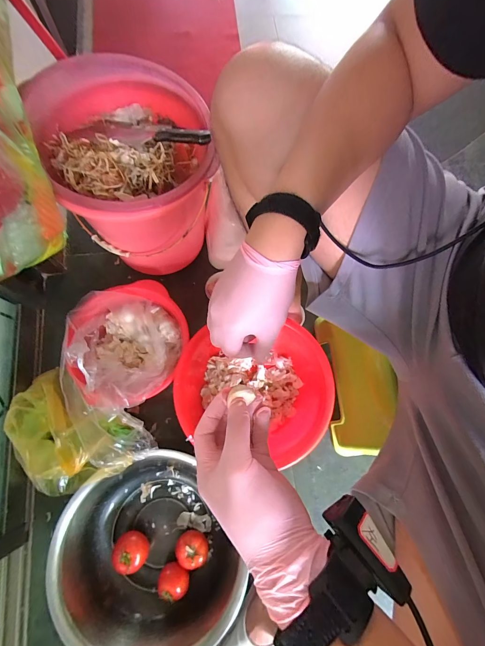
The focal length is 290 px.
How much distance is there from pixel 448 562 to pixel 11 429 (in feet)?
2.352

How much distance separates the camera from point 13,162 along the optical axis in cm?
31.9

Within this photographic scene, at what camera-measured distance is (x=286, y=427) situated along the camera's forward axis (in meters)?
0.679

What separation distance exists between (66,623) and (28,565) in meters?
0.197

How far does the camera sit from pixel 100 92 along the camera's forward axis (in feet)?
1.967

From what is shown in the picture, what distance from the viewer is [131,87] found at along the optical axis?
60.0 centimetres

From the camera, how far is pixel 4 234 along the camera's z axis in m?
0.325

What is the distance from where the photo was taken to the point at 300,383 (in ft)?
2.387

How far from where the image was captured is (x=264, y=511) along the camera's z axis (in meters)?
0.200

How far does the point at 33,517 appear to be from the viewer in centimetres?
63.7

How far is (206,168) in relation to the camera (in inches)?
21.09

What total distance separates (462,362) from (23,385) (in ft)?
2.885

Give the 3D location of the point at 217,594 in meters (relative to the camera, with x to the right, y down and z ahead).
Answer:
(-0.050, 0.557, 0.563)

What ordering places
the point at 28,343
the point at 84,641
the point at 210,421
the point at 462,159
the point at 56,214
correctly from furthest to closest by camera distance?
the point at 462,159 > the point at 28,343 > the point at 84,641 > the point at 56,214 > the point at 210,421

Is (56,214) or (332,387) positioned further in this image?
(332,387)

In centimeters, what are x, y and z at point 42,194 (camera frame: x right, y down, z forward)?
(-24.8, -15.9, 35.9)

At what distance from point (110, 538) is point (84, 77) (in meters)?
0.963

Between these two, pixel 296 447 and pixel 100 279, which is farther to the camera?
pixel 100 279

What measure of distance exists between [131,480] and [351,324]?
58.4 centimetres

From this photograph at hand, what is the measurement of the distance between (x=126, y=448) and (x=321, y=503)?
0.465m

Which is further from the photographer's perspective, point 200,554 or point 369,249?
point 200,554

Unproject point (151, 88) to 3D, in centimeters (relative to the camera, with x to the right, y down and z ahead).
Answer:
(-18.5, -47.6, 59.9)

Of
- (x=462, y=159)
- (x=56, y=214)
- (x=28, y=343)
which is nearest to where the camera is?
(x=56, y=214)
